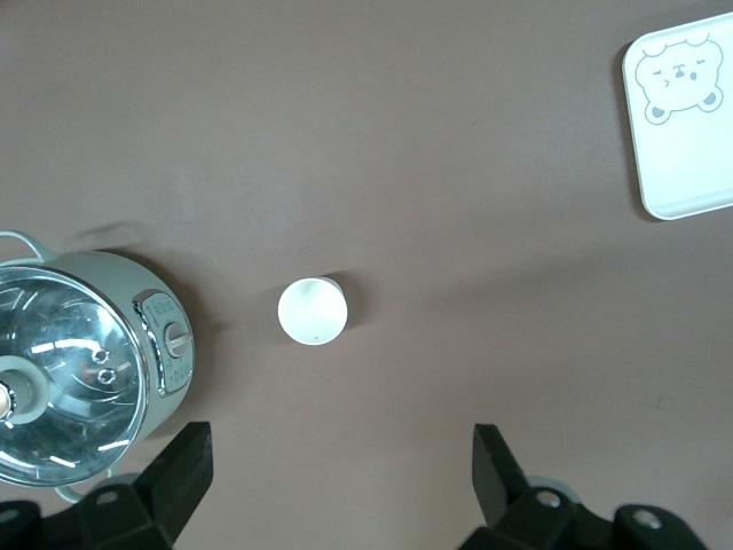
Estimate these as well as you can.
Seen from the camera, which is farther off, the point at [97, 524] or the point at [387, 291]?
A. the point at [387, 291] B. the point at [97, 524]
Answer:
A.
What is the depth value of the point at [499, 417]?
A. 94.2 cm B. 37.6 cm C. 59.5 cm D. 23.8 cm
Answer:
C.
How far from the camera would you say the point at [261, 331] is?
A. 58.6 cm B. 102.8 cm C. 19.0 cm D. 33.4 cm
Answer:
A.
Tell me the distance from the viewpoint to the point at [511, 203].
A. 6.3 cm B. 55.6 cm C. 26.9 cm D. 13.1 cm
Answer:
B.
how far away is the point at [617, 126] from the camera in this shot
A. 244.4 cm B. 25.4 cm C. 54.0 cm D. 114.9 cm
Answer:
C.
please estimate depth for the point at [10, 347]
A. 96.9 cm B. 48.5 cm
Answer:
B.
